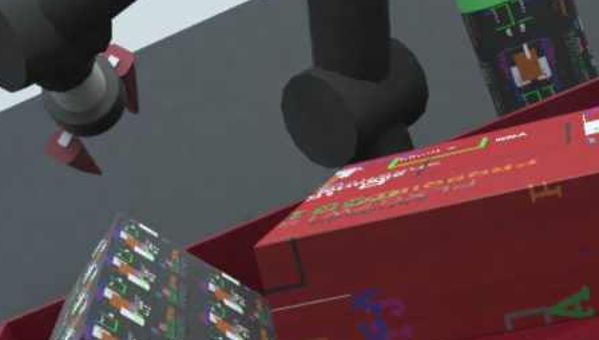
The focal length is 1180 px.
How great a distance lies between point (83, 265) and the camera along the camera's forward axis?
4.554 feet

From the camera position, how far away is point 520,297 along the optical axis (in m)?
0.430

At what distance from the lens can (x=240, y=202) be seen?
138.2cm

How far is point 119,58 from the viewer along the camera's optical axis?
46.38 inches

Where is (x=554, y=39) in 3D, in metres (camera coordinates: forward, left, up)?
(0.949, -0.201, 0.103)

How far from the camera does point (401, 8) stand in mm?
2660

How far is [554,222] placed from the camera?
423mm

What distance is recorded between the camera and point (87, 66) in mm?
1039

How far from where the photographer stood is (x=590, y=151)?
18.26 inches

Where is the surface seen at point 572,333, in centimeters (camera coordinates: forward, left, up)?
(68.0, -15.7, -9.4)

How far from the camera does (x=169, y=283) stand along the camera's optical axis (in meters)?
0.580
